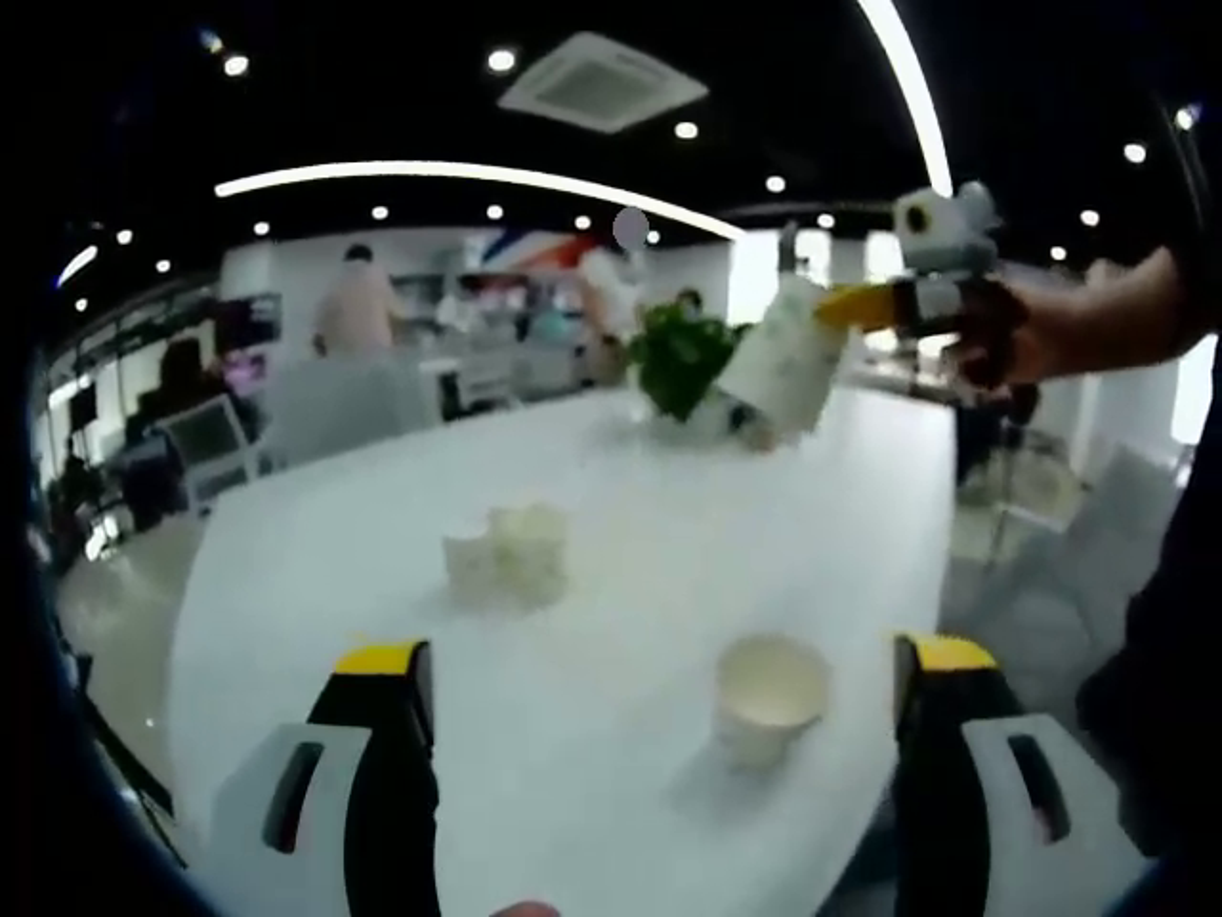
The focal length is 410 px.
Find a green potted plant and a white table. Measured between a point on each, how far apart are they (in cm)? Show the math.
Green potted plant: pixel (684, 363), depth ≈ 78.3 cm
White table: pixel (631, 478), depth ≈ 71.3 cm
Offset in the image plane ≈ 24.5 cm
Depth offset = 78.3 - 71.3 = 7.0 cm
Straight-line distance = √(offset in the image plane² + depth offset²) = √(24.5² + 7.0²) = 25.5 cm
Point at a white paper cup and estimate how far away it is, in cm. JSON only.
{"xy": [789, 367], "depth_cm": 20.8}
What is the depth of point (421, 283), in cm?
403.3
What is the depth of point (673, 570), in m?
0.457
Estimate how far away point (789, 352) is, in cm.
20.6
